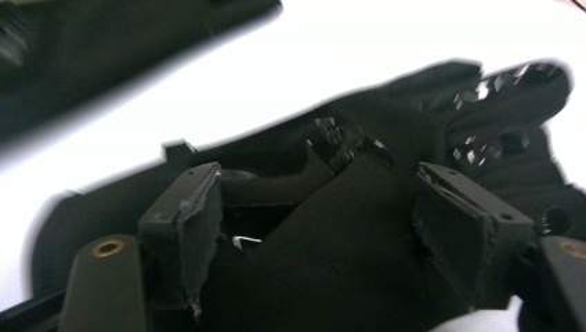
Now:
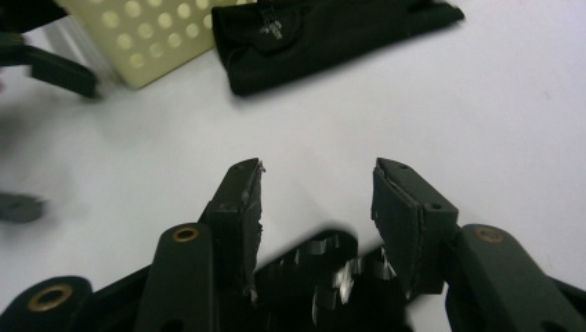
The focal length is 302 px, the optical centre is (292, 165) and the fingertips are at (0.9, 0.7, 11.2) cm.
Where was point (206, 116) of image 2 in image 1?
out of view
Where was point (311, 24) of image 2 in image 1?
[71, 35]
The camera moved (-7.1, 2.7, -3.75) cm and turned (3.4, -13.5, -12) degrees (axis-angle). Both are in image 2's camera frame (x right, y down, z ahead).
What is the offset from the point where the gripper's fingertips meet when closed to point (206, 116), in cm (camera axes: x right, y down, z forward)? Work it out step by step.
Same point in image 1: out of view, so can't triangulate
Depth by eye ≈ 20.4 cm
Right of the camera = (x - centre x) × depth / focal length = (206 - 292) × 20.4 / 302 = -5.8 cm
Down from the camera = (y - centre y) × depth / focal length = (116 - 165) × 20.4 / 302 = -3.3 cm
From the fingertips = (right, down, depth) - fingertips = (-5.8, -3.3, 20.4) - (0.9, 0.7, 11.2) = (-6.7, -4.0, 9.2) cm
Between the fingers? no
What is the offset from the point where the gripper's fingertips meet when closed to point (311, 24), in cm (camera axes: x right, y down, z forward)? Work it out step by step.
Same point in image 1: (71, 35)
Lens distortion: small
With the camera's turn undone = (71, 35) rotated by (-3.4, 13.5, 12) degrees = (193, 39)
Shift in x = 193 - 311 = -118 px
Pixels from centre = 193 - 292 = -99 px
Depth = (focal length × move right - pixels from centre × move ahead) / shift = (302 × (-7.1) - (-99) × (-3.75)) / (-118) = (-2144.2 - 371.25) / (-118) = -2515.45 / (-118) = 21.3 cm
Right of the camera ≈ 1.4 cm
Down from the camera ≈ -10.1 cm
From the fingertips = (right, down, depth) - fingertips = (1.4, -10.1, 21.3) - (0.9, 0.7, 11.2) = (0.5, -10.8, 10.1) cm
Between the fingers? no
